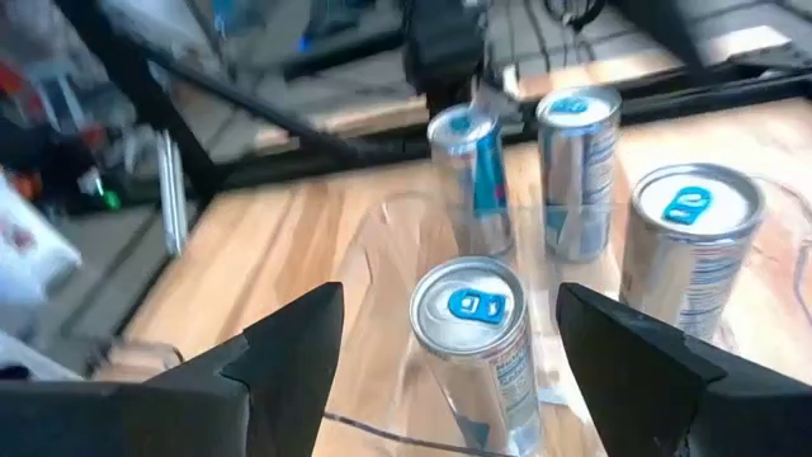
Prompt: Would the grey can at (576, 112) survive a crop that discards the left half of the image? Answer in JSON.
Response: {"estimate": "yes"}

Prompt: Would the grey can at (576, 112) need a longer hook than the soda can at (470, 306) to pull it in to the camera? Answer in JSON.
Response: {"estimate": "yes"}

Prompt: With col = 1 - int(2 * x / width), which index would the grey can at (576, 112) get, column 1 or column 0? Answer in JSON.
Response: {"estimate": "column 0"}

